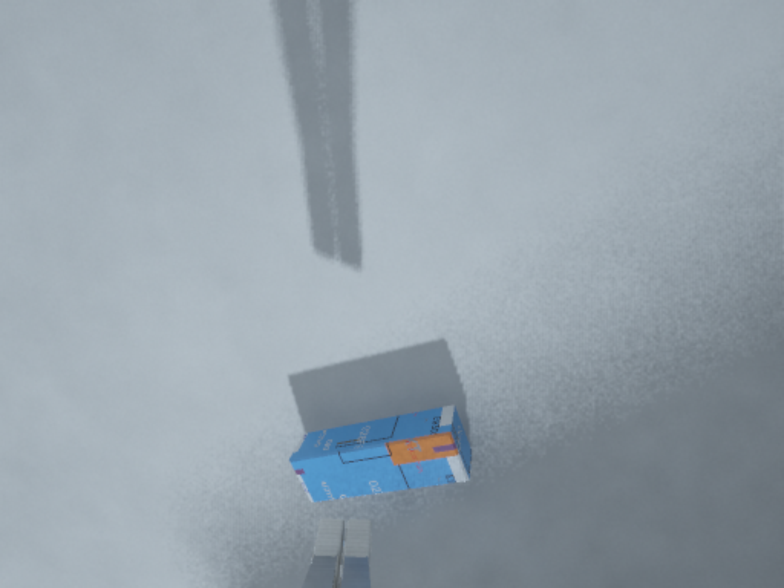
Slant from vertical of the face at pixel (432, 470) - 90 deg
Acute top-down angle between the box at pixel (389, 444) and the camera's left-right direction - 21 deg
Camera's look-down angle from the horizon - 65 deg
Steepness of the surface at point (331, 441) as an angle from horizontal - 90 deg
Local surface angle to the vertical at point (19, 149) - 90 deg
